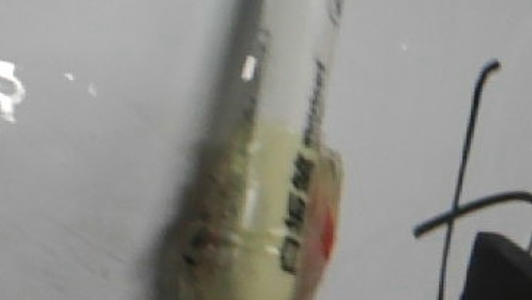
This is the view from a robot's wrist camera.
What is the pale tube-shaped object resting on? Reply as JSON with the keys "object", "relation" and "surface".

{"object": "pale tube-shaped object", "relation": "on", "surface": "glossy light grey surface"}

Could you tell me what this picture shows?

A blurry close-up of a white and pale yellow tube-like object with dark printing and a red patch, lying on a shiny grey surface, with thin dark wire-like pieces and a black shape at the right.

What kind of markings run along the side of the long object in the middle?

It has dark printed characters running along its length.

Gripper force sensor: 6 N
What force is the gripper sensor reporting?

6 N

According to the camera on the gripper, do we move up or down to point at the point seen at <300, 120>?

up

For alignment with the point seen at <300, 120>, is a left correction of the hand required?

nope

